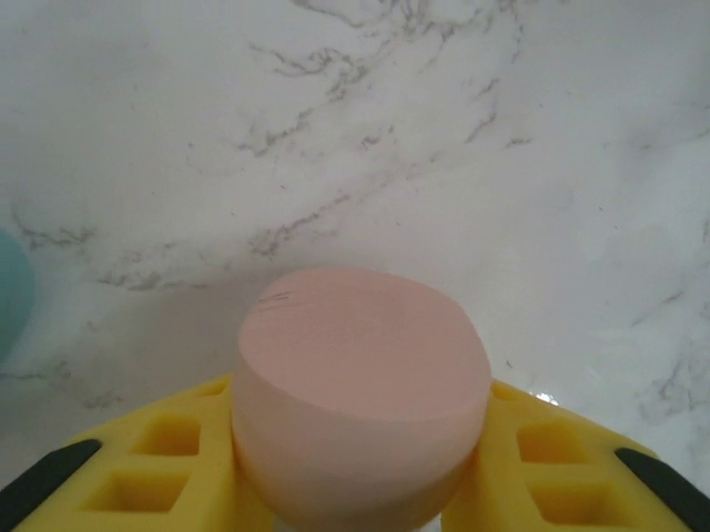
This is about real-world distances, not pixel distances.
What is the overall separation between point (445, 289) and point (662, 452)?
0.257 feet

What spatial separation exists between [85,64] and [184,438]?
0.103 metres

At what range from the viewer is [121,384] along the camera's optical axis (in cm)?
9.6

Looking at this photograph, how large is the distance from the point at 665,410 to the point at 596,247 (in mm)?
52

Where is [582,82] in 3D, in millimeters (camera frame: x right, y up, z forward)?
(82, 65, 153)

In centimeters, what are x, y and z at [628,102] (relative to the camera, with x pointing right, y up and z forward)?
(10.0, 5.9, 15.6)

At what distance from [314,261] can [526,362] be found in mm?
65

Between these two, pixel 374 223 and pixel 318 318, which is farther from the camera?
pixel 374 223

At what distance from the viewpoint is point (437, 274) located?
0.395 ft

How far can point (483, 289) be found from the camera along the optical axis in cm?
12.2

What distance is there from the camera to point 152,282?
10.3cm

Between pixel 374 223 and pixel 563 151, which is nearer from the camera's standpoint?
pixel 374 223

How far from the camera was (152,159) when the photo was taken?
11.1 centimetres

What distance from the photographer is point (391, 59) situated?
13.6 cm

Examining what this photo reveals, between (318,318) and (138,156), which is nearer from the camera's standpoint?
(318,318)

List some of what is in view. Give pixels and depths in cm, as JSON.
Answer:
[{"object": "closed pink charging case", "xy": [361, 382], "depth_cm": 5.6}]

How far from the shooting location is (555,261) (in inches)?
5.14

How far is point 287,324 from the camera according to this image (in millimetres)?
71
